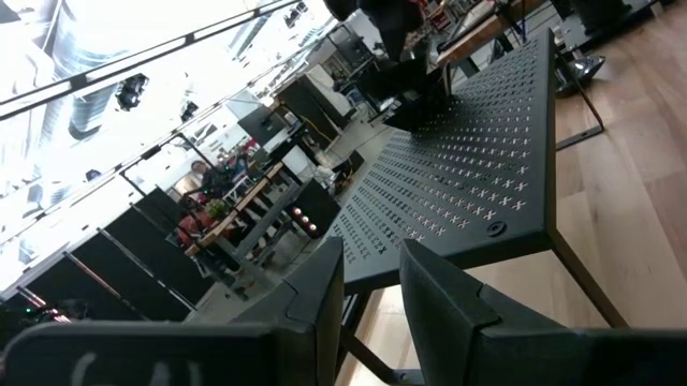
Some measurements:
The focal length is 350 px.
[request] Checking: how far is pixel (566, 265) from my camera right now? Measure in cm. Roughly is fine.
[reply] Roughly 18 centimeters.
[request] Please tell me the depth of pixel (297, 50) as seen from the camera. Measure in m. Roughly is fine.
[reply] 3.54 meters or so.
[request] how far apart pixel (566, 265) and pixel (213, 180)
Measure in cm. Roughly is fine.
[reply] Around 353 centimeters, point to point.
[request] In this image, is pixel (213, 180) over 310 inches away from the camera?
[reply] No.
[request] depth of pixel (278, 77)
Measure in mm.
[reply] It's 3532 millimeters away.
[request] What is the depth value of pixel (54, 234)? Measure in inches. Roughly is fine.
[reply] 125 inches from the camera.
